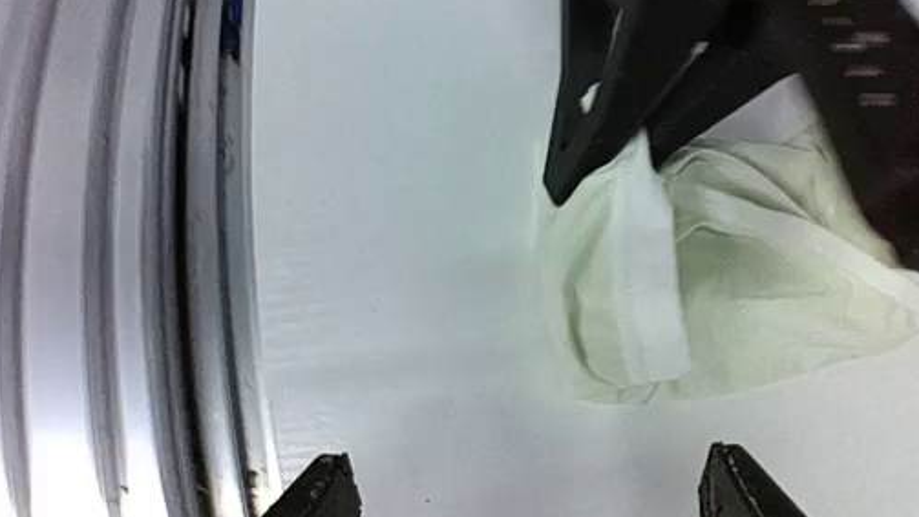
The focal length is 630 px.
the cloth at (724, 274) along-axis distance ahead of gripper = 87 millimeters
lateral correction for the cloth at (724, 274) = right
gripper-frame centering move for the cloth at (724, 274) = 60 millimeters to the right and 22 millimeters down
